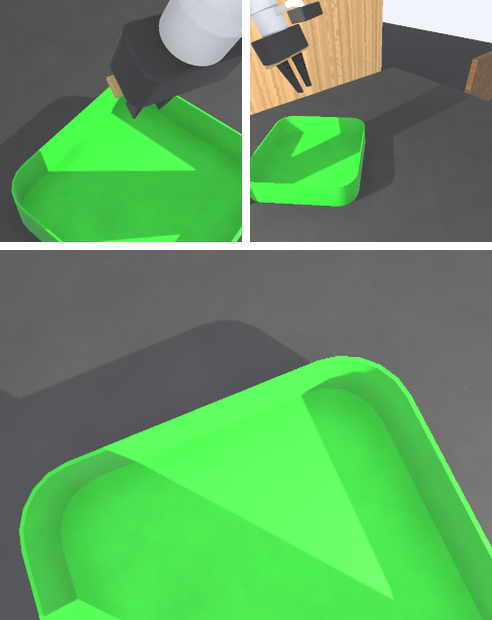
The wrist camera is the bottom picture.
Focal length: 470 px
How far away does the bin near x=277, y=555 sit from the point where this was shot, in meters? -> 0.368 m
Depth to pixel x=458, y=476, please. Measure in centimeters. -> 38.2 cm
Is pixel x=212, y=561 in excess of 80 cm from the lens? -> nope
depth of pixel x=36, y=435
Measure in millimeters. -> 394 mm
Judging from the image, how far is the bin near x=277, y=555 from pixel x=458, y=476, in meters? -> 0.154 m
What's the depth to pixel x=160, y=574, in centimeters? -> 36.5 cm
